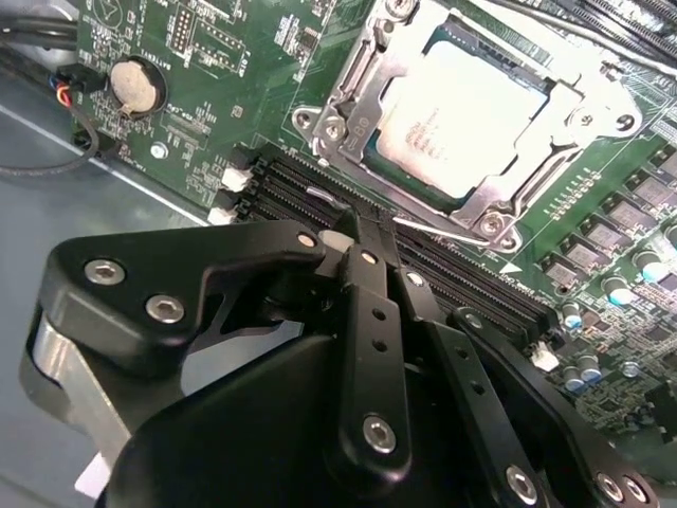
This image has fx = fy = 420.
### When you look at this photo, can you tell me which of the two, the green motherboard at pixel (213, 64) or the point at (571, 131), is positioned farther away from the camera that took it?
the green motherboard at pixel (213, 64)

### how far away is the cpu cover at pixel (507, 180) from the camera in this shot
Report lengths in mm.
148 mm

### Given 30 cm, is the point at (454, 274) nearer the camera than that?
yes

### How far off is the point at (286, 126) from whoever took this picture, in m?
0.164 m

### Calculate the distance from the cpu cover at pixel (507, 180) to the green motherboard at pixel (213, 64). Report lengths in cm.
11.7 cm

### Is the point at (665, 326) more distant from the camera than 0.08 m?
yes

